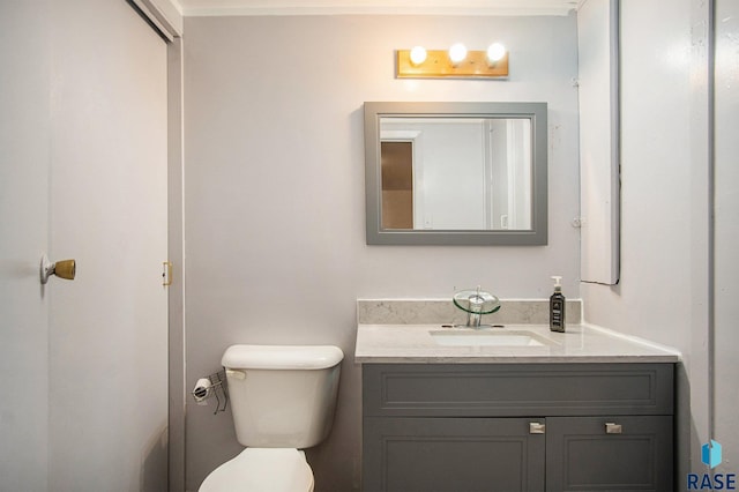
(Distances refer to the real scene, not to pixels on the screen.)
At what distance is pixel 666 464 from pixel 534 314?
666 millimetres

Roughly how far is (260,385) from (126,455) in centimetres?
50

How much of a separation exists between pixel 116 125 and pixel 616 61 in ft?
6.04

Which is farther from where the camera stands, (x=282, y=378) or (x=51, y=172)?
(x=282, y=378)

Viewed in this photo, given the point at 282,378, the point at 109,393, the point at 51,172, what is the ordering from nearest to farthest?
the point at 51,172 → the point at 109,393 → the point at 282,378

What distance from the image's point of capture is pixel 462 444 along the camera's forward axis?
119 centimetres

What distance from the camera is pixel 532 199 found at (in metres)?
1.71

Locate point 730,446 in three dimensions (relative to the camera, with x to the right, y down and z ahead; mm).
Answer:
(933, 518, 1009)

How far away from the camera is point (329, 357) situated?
1567 mm

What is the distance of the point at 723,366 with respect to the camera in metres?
1.03

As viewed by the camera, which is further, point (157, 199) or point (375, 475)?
point (157, 199)

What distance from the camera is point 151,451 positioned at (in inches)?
61.7

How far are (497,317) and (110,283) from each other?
1509 millimetres

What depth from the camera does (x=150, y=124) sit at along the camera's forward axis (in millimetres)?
1581

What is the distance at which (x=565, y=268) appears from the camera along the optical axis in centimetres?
173

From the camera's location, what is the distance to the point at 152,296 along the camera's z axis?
1.59 metres

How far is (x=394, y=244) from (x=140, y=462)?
1.31 m

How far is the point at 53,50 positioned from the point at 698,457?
2.16 meters

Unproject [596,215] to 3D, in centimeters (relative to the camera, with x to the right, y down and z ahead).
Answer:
(93, -13, 159)

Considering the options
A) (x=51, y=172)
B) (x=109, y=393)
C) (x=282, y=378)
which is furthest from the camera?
(x=282, y=378)

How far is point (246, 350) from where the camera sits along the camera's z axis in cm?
162

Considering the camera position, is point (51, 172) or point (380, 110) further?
point (380, 110)

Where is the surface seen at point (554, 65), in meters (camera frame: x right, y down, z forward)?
(0.82, -0.80, 1.73)
